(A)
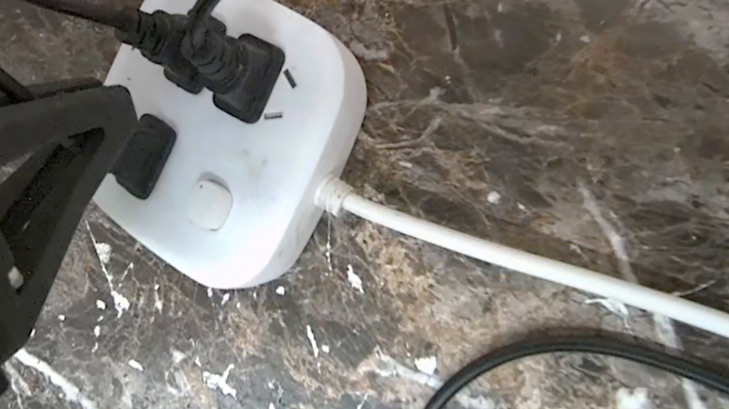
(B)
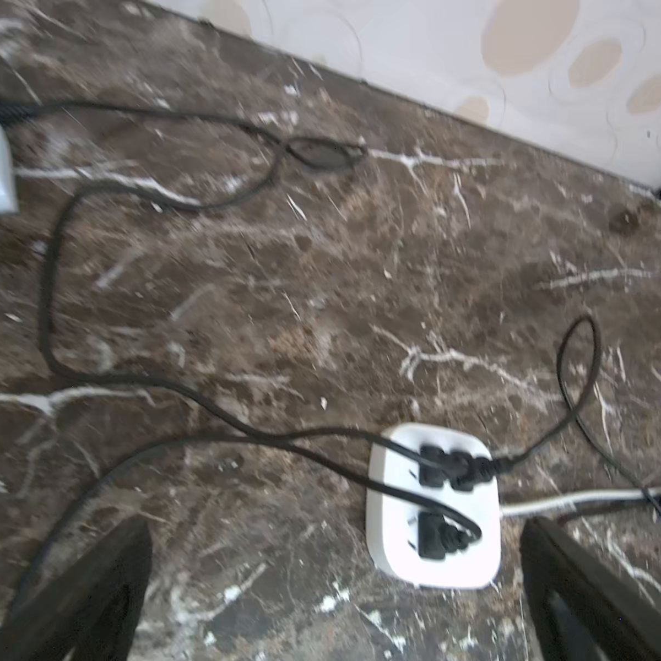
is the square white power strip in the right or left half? right
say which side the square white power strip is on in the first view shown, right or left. left
